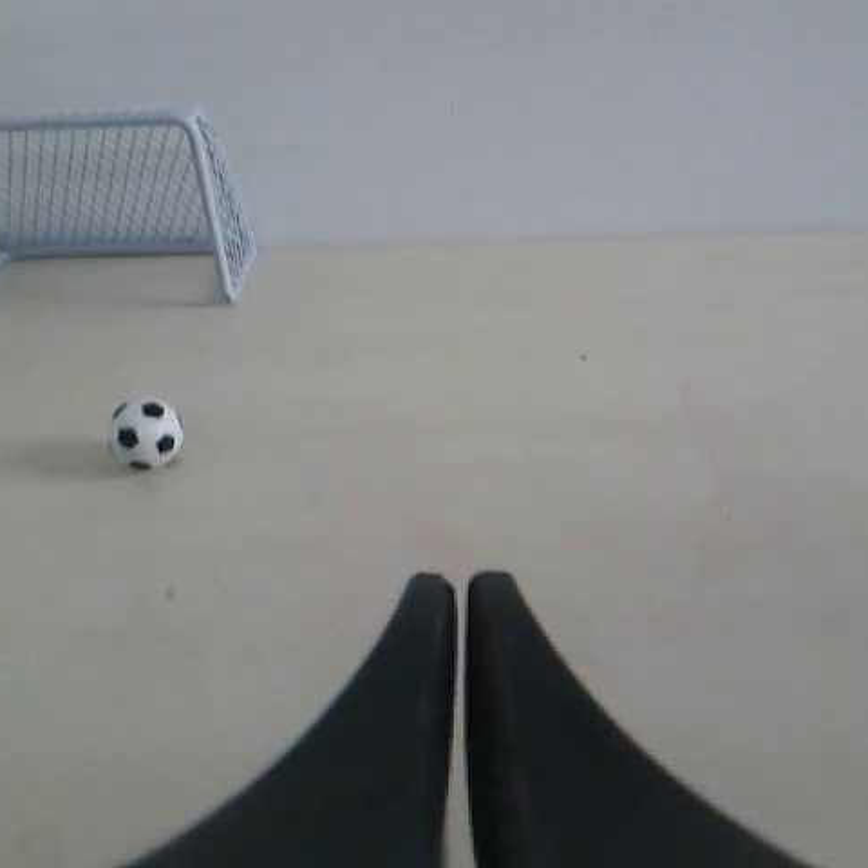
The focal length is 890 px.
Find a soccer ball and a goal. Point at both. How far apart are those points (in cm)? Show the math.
Soccer ball: pixel (145, 431), depth ≈ 43.7 cm
Goal: pixel (75, 190), depth ≈ 64.8 cm
Offset in the image plane ≈ 20.8 cm
Depth offset = 64.8 - 43.7 = 21.1 cm
Distance = √(offset in the image plane² + depth offset²) = √(20.8² + 21.1²) = 29.6 cm
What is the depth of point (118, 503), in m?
0.44
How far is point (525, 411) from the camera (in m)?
0.49
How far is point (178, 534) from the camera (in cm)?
41.6
